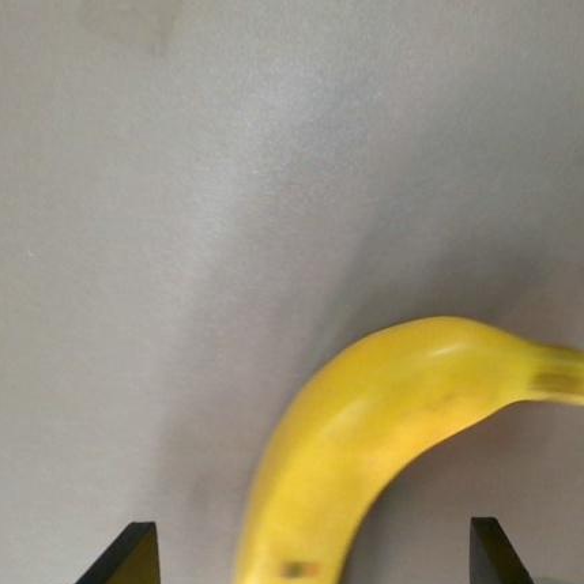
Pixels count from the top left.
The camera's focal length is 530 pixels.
TCP to the curved yellow banana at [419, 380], side/vertical/depth components? (in cm) Digits only. Count left and down and forward as positive.

(-3.0, -5.0, -1.1)

